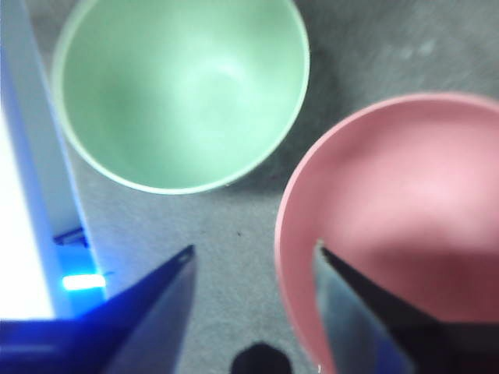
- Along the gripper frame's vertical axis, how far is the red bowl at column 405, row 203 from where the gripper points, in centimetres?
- down by 2.3 cm
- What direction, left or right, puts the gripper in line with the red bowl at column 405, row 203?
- right
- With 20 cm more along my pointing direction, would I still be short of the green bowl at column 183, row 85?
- no
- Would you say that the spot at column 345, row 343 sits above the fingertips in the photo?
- no
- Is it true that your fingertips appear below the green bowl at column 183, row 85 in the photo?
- yes
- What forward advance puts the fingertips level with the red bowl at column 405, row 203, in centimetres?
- 9.7 cm
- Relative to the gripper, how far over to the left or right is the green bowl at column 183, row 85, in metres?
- left by 0.054 m
